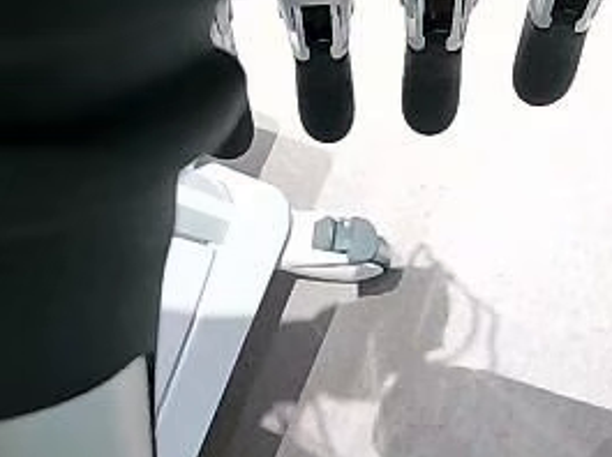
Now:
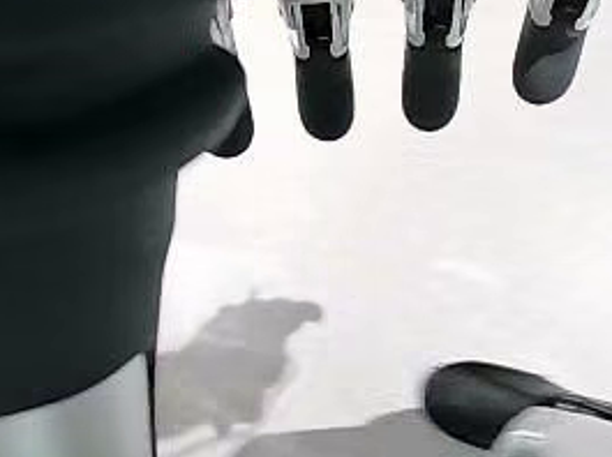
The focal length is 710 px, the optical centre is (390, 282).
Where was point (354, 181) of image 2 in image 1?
out of view
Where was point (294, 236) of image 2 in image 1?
[597, 225]
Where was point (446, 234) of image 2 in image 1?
out of view
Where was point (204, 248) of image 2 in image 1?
[500, 216]
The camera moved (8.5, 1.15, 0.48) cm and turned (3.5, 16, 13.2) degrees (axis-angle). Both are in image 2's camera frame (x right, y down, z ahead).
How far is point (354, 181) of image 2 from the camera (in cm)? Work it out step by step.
In image 1: out of view, so can't triangulate
Depth ≈ 68.5 cm
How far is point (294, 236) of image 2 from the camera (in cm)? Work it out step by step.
In image 1: (597, 225)
Lens distortion: small
With the camera's turn undone = (597, 225) rotated by (-3.5, -16, -13.2) degrees = (382, 248)
Shift in x = 382 − 294 = 88 px
Pixels from centre = 382 − 390 = -8 px
Depth = (focal length × move right − pixels from centre × move ahead) / shift = (710 × 8.5 − (-8) × 0.48) / 88 = (6035 − (-3.84)) / 88 = 6038.84 / 88 = 68.6 cm
